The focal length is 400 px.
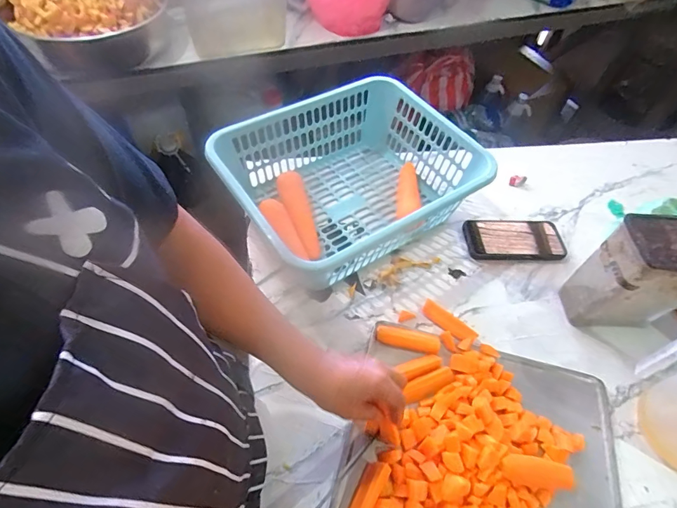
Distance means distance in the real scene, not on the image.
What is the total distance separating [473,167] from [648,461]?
473mm

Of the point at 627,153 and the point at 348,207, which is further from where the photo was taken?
the point at 627,153

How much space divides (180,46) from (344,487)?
1051mm

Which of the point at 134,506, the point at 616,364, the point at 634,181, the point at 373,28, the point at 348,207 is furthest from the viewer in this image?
the point at 373,28

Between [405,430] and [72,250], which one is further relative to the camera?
[405,430]

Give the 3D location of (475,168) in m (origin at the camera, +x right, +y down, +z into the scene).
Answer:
(0.228, -0.143, 0.670)

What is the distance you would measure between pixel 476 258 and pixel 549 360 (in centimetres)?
19.8

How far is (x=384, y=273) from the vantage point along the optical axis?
0.655 m

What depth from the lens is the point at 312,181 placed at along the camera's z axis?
78.3 cm

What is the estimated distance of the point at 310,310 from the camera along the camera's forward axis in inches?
24.03

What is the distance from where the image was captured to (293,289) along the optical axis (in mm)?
631

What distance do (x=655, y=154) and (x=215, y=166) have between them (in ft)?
2.924

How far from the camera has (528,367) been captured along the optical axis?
0.577 metres

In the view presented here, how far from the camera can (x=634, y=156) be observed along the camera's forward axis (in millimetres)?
861

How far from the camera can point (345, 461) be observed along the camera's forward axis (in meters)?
0.488

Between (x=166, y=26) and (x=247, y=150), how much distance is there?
58.7 cm

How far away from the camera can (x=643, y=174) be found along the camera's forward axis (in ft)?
2.773

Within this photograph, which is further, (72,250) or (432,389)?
(432,389)

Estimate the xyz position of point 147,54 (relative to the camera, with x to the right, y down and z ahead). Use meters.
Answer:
(-0.476, -0.499, 1.002)

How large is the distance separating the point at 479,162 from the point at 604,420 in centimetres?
41.2

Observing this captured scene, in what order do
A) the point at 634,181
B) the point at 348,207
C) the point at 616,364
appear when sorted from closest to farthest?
1. the point at 616,364
2. the point at 348,207
3. the point at 634,181

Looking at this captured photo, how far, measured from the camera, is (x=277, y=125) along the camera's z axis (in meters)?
0.695

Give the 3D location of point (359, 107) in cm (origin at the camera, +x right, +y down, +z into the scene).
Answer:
(4.2, -28.9, 79.2)
